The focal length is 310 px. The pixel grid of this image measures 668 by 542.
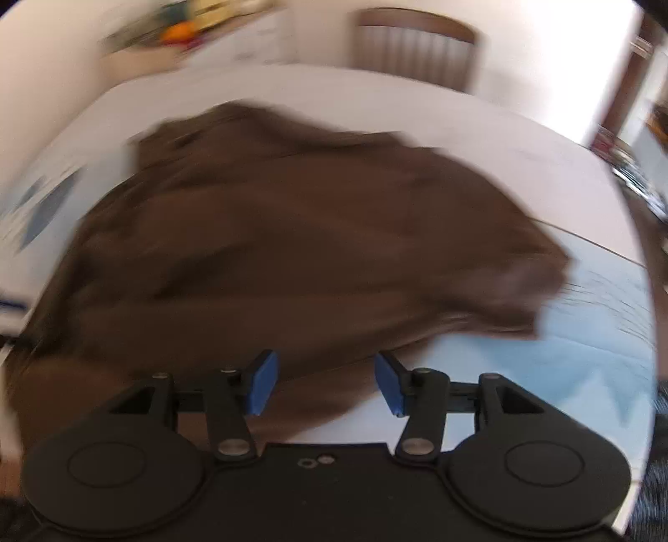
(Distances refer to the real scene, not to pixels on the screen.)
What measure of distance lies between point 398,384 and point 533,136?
50.6 cm

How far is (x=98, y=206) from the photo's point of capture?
0.324 meters

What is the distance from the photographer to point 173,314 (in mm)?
245

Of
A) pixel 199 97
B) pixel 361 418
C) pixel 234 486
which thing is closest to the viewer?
pixel 234 486

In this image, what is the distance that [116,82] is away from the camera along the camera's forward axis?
62.9cm

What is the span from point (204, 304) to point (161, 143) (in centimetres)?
31.7

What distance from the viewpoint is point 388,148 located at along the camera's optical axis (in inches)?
13.98

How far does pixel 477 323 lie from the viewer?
25.1 centimetres

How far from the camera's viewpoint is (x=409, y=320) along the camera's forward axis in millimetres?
249

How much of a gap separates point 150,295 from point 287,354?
5.55 inches

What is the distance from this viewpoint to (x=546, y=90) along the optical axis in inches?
29.84

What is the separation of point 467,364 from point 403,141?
0.924ft

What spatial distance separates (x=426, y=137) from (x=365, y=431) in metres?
0.360

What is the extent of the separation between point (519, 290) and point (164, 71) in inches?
35.90

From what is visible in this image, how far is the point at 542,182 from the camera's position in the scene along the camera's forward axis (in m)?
0.338

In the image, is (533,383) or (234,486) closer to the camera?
(234,486)

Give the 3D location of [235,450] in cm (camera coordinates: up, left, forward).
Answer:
(-3.2, 2.0, 5.5)

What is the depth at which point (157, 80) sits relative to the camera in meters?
0.552

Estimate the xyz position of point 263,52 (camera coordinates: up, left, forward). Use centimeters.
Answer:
(85.1, 26.2, 85.4)

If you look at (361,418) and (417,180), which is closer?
(361,418)

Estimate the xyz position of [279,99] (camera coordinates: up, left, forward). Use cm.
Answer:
(31.1, 9.2, 43.1)

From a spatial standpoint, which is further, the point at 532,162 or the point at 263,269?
the point at 532,162

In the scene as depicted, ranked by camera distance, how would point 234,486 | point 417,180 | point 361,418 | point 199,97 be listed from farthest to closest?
point 199,97
point 417,180
point 361,418
point 234,486
